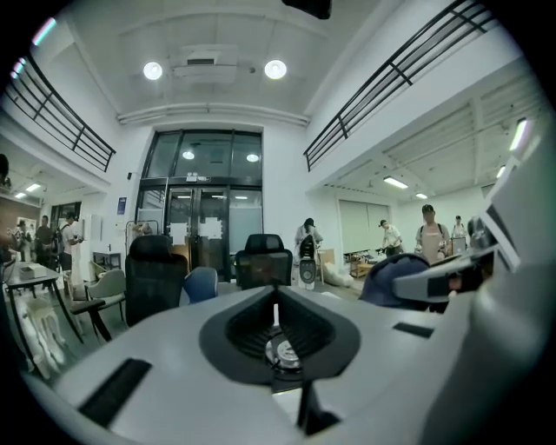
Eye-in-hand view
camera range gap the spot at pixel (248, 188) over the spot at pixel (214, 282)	2.39 metres
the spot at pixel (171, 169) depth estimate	2.92 metres
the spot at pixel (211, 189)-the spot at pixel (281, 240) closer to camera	The spot at pixel (281, 240)
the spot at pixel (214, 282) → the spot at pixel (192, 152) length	3.80 metres
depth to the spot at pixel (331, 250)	3.66 metres
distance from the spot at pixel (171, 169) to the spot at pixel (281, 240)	3.78 metres
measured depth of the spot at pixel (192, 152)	3.16 metres
